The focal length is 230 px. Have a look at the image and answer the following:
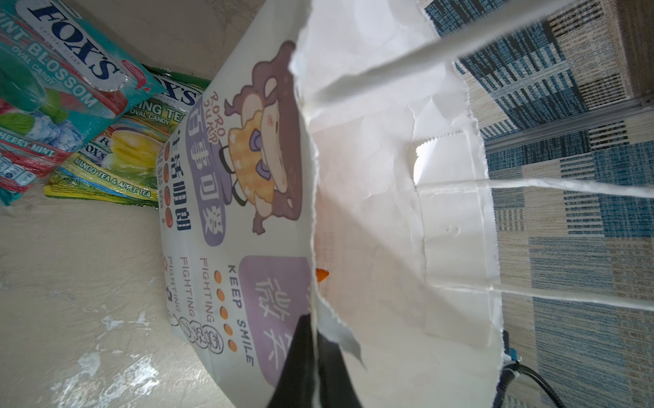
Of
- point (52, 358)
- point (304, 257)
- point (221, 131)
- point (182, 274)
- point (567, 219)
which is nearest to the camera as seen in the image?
point (304, 257)

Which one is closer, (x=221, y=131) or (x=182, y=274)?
(x=221, y=131)

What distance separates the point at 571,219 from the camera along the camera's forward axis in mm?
619

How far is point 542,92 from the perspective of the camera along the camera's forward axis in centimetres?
59.3

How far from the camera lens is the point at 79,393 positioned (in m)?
0.216

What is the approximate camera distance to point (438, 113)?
19.1 cm

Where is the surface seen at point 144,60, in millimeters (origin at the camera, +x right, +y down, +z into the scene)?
(-205, -156, 277)

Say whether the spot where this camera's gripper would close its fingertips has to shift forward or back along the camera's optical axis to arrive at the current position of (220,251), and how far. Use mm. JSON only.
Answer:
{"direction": "forward", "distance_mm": 44}

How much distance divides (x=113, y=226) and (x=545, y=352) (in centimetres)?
96.5

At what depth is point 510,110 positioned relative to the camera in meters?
0.667

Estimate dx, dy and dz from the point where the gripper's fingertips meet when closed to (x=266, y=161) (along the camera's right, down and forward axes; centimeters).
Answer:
(-2.0, -6.6, 0.6)

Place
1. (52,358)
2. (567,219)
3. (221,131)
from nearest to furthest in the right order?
(221,131) → (52,358) → (567,219)

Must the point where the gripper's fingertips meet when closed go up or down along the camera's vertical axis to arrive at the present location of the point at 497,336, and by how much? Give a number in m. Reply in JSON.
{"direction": "down", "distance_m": 0.064}

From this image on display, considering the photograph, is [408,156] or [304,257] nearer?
[304,257]

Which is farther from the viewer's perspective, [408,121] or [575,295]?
[575,295]

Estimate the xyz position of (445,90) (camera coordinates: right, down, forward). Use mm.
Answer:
(105, -80, 182)

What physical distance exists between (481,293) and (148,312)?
0.338m

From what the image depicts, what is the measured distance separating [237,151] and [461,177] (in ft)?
0.641

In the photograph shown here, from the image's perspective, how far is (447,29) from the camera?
18.77 inches

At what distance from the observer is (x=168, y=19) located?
0.297 meters

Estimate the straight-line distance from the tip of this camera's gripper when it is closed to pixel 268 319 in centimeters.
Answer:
2.5

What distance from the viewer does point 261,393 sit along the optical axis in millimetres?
119

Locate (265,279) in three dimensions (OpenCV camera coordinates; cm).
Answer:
(-2.3, 3.6, 10.7)

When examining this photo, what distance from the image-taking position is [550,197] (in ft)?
2.178

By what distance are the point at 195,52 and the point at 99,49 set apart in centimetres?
11.3

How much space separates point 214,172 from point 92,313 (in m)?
0.223

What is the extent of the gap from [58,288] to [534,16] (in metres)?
0.803
